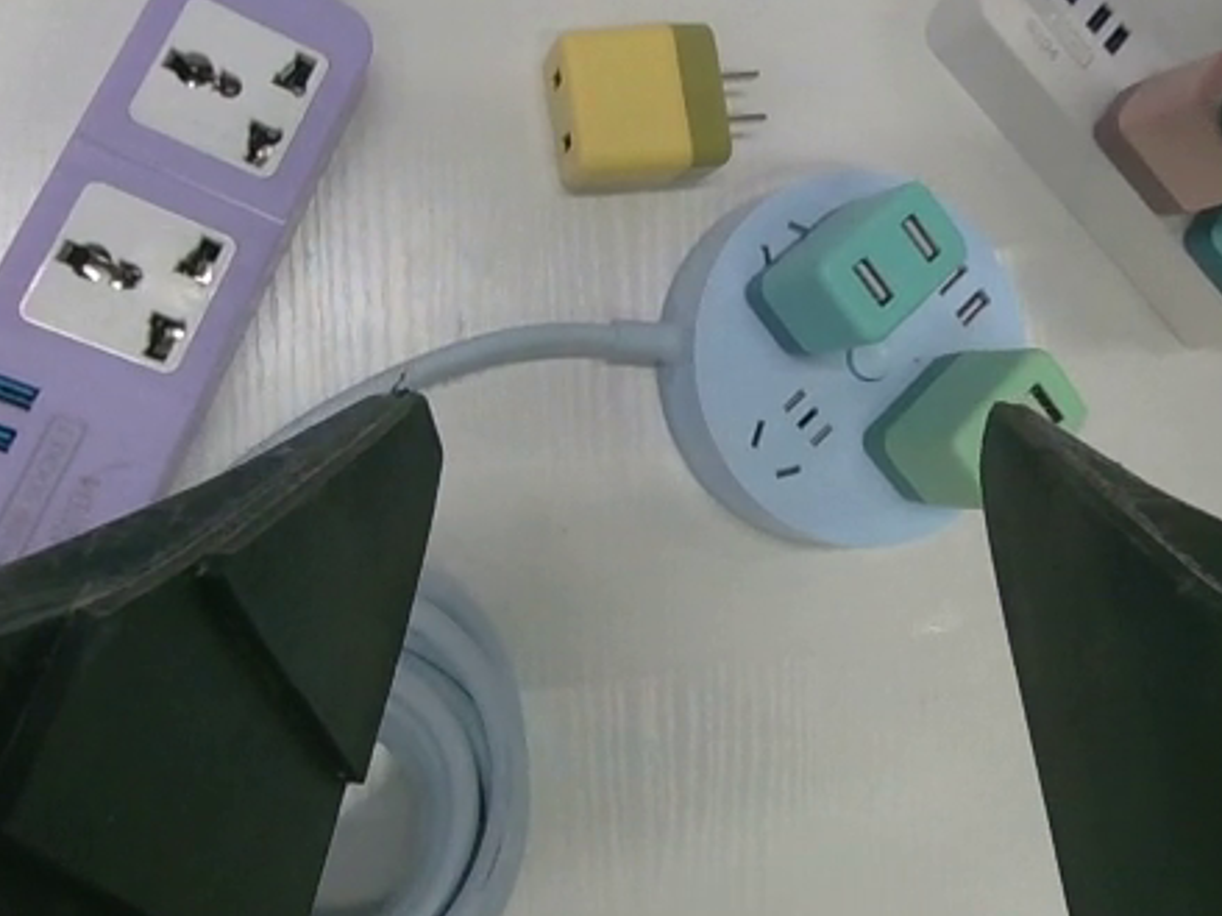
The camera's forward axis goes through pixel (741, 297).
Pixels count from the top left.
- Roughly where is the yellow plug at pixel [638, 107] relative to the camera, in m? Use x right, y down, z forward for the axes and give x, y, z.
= (-0.028, -0.051, 0.294)
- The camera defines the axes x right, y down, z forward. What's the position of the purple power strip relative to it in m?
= (-0.142, 0.013, 0.235)
